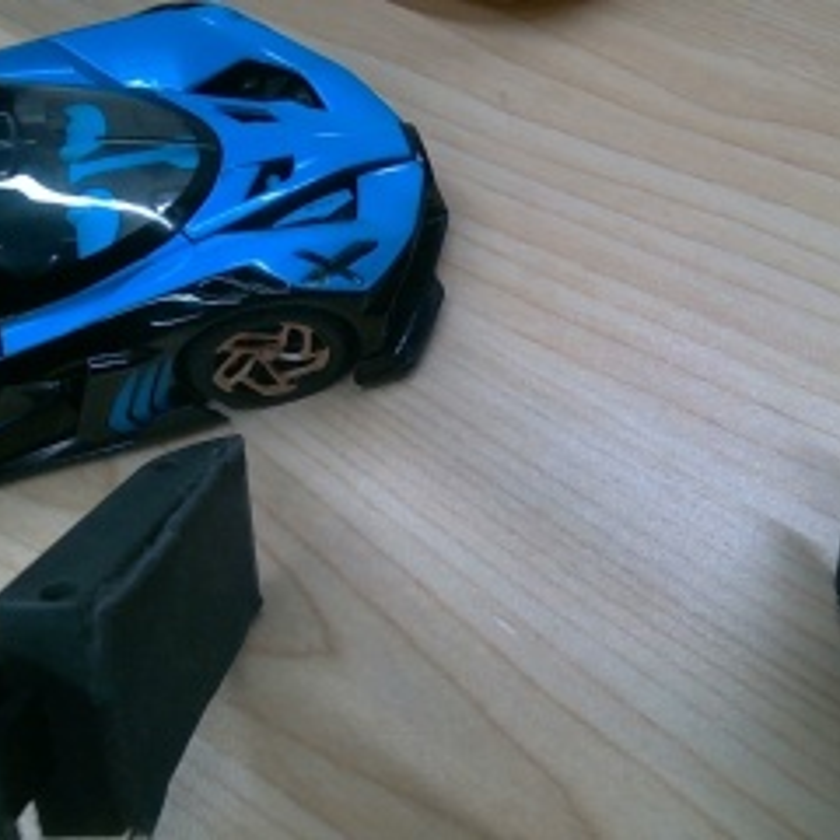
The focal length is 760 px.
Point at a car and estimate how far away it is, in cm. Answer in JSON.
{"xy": [71, 295], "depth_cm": 9.7}
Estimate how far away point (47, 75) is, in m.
0.11
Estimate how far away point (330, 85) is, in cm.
12.3
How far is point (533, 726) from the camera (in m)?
0.09
